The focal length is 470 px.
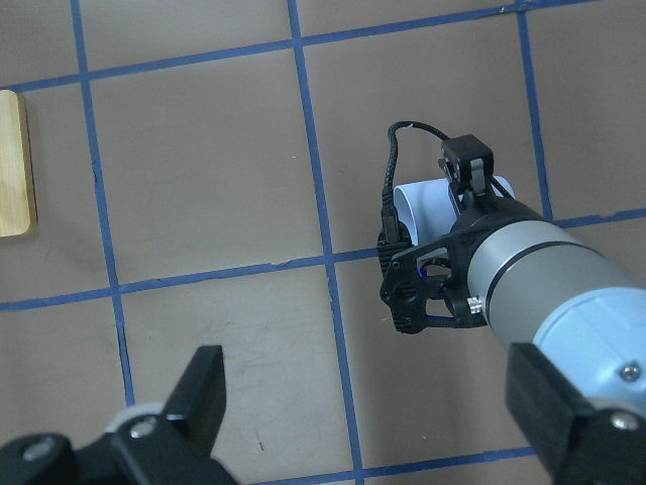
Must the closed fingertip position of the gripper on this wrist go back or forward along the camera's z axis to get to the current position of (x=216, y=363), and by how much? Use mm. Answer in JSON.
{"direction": "back", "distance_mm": 26}

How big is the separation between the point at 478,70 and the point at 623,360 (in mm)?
403

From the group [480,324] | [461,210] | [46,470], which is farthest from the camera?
[461,210]

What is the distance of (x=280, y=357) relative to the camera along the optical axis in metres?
0.52

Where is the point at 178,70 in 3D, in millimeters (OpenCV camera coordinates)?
(-167, -186, 516)

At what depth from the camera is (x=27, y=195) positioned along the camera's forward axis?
20.29 inches

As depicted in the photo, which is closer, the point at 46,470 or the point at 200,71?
the point at 46,470

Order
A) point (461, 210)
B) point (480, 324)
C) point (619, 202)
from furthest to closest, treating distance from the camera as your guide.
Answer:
point (619, 202) → point (461, 210) → point (480, 324)

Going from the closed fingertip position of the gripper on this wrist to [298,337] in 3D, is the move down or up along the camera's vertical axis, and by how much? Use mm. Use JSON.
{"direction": "down", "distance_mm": 67}

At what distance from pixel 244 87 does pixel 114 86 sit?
14.4 centimetres

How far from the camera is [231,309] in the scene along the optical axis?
517 mm

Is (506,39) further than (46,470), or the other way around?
(506,39)

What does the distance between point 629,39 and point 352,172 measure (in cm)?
32.6

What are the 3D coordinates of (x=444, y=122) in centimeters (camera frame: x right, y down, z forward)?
(12.2, -12.7, 50.8)

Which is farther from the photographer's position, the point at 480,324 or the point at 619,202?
the point at 619,202

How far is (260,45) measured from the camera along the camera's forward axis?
20.19 inches

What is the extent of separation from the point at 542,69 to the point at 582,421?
19.16 inches

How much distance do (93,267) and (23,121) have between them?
0.18 meters

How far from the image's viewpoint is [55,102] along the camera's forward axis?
52.0 cm

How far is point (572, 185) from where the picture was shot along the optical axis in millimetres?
504

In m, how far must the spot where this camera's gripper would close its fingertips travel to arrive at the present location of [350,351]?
0.36

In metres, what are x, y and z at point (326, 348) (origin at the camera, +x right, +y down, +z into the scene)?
(-0.005, 0.117, 0.514)

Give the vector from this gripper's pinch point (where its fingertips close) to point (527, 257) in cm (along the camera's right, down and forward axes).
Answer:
(9.5, -3.0, 9.8)

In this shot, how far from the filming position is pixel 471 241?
299 millimetres

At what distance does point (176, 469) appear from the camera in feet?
0.26

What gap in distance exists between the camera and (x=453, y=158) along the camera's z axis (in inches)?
13.70

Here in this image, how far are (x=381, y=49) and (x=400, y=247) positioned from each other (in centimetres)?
23.9
